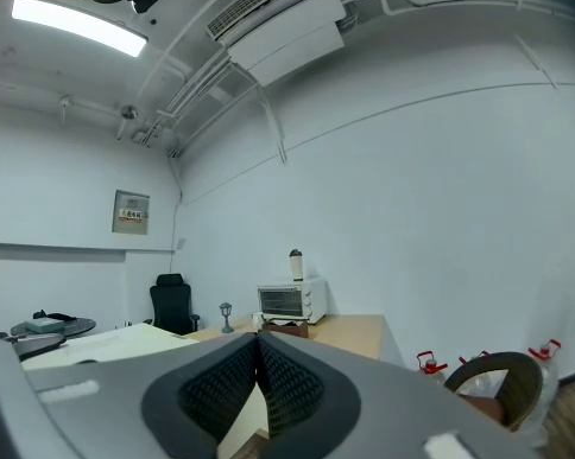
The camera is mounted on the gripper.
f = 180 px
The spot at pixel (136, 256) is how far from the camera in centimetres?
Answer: 176
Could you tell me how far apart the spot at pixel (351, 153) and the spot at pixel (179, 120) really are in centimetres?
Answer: 213
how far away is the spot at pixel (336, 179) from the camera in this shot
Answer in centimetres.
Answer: 136
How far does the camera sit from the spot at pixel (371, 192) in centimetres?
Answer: 122
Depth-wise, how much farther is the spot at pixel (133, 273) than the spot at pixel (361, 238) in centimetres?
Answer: 47
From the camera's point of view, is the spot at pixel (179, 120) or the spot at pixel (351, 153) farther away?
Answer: spot at pixel (179, 120)
